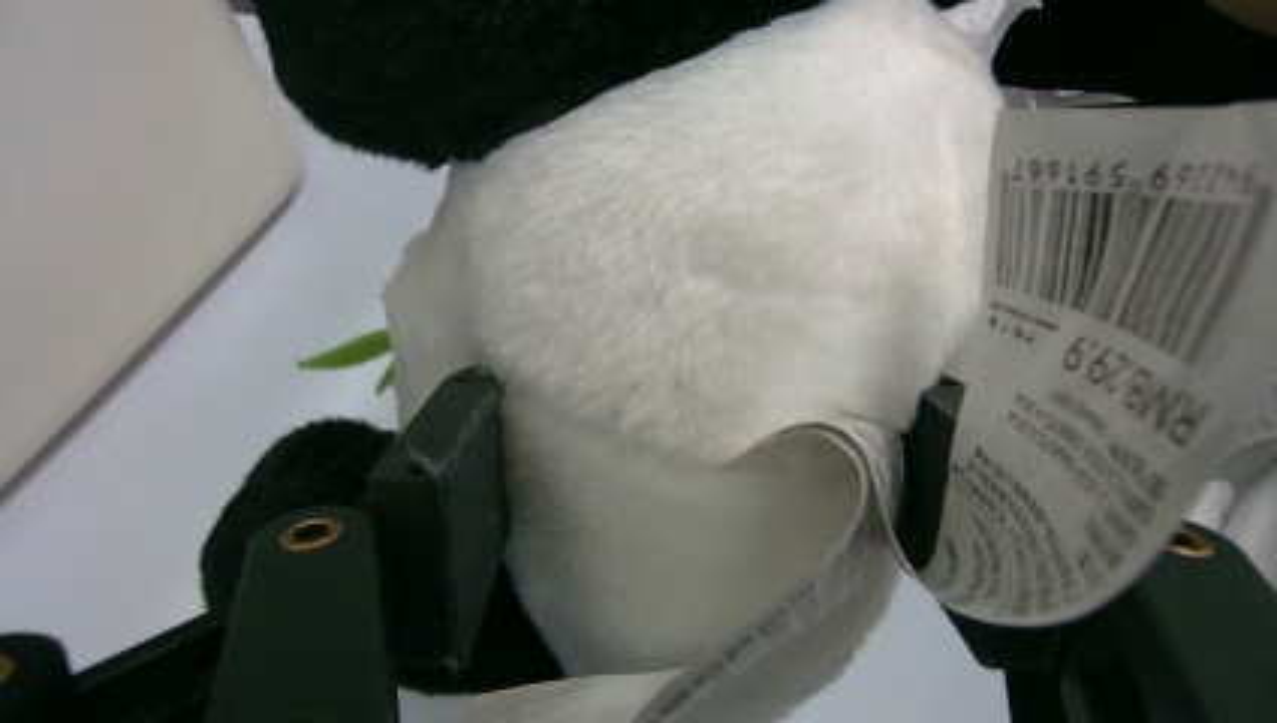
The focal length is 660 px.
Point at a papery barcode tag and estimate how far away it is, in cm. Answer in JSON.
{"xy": [1127, 338], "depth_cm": 5.4}
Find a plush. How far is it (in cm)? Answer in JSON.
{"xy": [694, 257], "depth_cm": 9.0}
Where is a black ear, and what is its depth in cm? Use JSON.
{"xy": [423, 79], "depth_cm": 9.3}
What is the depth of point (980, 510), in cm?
7.2
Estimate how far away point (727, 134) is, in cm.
9.1
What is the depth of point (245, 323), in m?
0.296
